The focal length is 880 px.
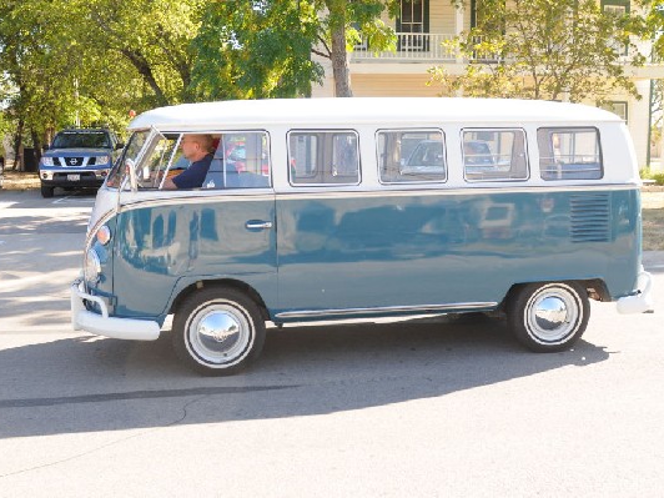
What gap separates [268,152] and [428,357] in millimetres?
2223

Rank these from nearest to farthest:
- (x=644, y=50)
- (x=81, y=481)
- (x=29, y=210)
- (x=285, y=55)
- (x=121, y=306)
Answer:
1. (x=81, y=481)
2. (x=121, y=306)
3. (x=285, y=55)
4. (x=29, y=210)
5. (x=644, y=50)

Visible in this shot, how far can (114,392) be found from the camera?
255 inches

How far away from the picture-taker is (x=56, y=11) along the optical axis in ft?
81.5

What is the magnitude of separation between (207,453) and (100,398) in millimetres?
1485

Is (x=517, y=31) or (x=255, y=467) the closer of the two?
(x=255, y=467)

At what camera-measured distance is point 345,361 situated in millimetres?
7357

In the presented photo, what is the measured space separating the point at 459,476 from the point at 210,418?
185 cm

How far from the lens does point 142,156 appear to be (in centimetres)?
676

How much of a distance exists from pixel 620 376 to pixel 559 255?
1119 mm

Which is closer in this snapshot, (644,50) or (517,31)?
(517,31)

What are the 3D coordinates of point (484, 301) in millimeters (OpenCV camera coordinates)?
(1271, 436, 7298)

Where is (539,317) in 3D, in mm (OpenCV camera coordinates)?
(1771, 585, 7488)

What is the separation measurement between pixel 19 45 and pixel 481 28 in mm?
17153

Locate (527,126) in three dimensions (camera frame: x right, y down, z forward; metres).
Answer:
(1.62, -1.01, 7.27)

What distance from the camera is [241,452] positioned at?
17.1 feet

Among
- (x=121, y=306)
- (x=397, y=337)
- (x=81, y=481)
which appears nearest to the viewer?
(x=81, y=481)

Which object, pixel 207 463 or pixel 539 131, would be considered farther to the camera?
pixel 539 131

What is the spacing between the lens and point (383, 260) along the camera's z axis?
700 centimetres

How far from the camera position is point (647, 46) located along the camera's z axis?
104ft

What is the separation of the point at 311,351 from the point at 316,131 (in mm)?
1989

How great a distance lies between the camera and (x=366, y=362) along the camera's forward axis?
7313mm

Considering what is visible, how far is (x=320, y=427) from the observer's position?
5667 mm
